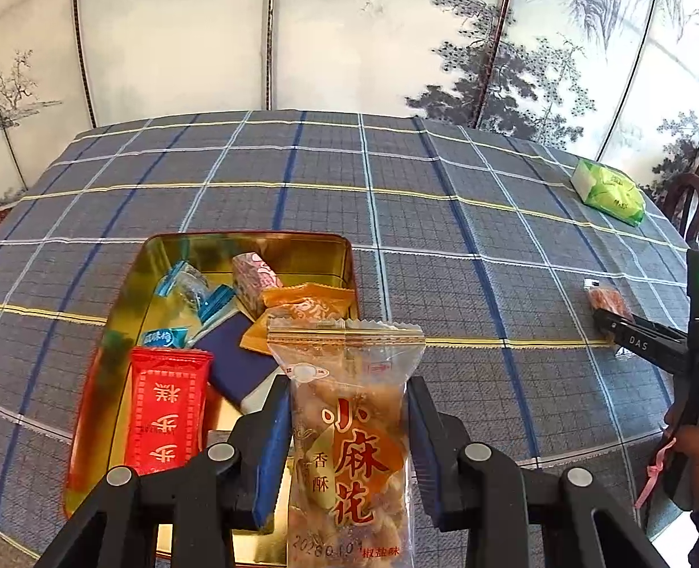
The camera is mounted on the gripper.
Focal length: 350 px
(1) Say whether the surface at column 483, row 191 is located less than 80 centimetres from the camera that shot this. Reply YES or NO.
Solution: YES
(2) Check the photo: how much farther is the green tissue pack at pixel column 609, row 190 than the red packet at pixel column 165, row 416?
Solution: 27.2 centimetres
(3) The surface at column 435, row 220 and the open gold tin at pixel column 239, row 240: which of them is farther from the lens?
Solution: the surface at column 435, row 220
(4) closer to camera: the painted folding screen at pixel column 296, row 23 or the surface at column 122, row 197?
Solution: the surface at column 122, row 197
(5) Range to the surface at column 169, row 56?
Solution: 60.0 centimetres
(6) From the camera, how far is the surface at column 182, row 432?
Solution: 18.6 centimetres
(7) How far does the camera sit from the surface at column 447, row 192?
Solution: 44.1 centimetres
